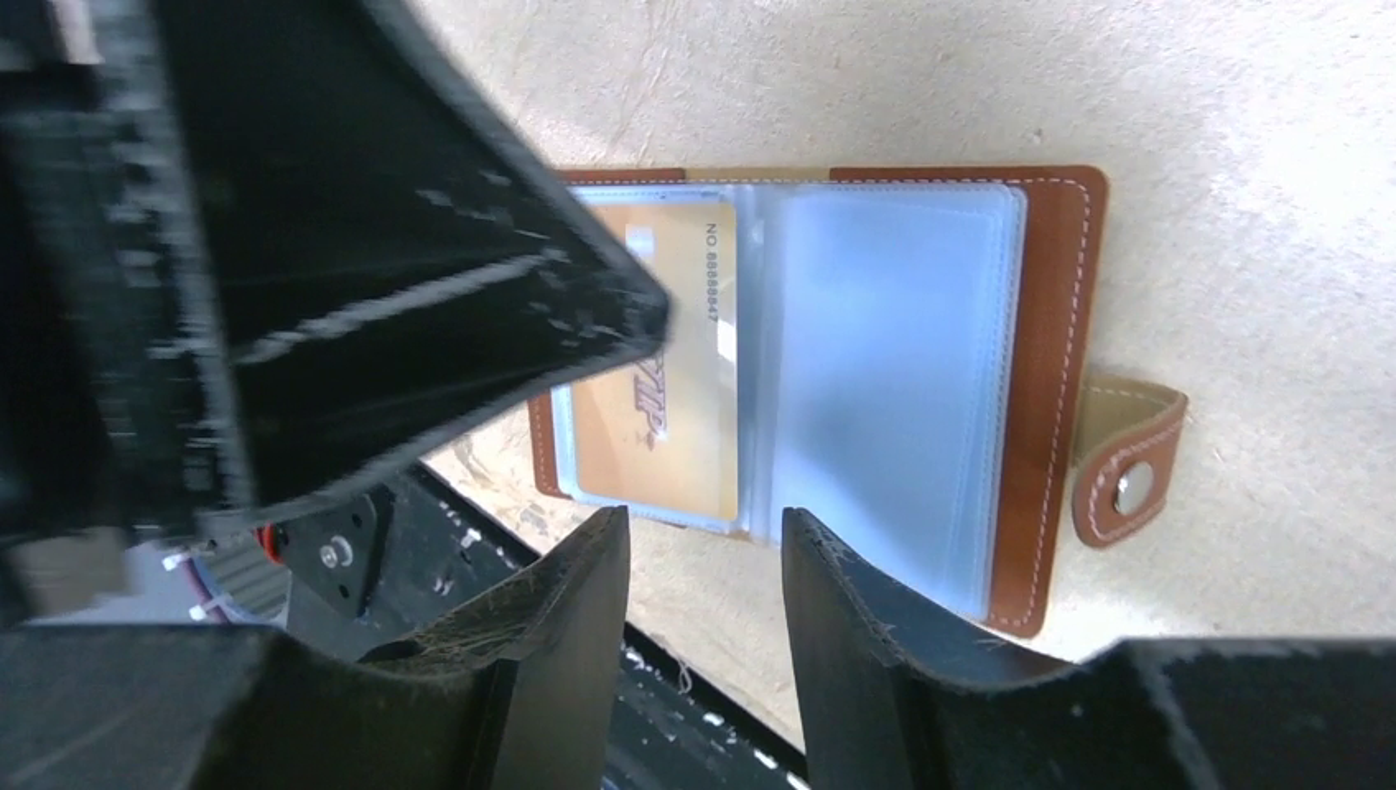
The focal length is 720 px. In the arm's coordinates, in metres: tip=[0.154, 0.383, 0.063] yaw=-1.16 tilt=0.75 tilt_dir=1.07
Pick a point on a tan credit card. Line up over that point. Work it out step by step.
Tan credit card: pixel (656, 407)
Where the gripper would land: (789, 468)
Gap right in the image ≈ -0.040 m
Gap up in the image ≈ 0.012 m
Image right, in the arm's axes = (cos(yaw), sin(yaw)) = (cos(-1.16), sin(-1.16)) = (0.399, -0.917)
Image up, in the arm's axes = (-sin(yaw), cos(yaw)) = (0.917, 0.399)
Move = gap right × image right + gap up × image up = -0.040 × (0.399, -0.917) + 0.012 × (0.917, 0.399) = (-0.005, 0.041) m
Target = tip + move = (0.154, 0.383) + (-0.005, 0.041) = (0.149, 0.424) m
Distance to move = √((-0.005)² + 0.041²) = 0.041 m
Already lined up (within 0.02 m)? 0.041 ≥ 0.02, so no
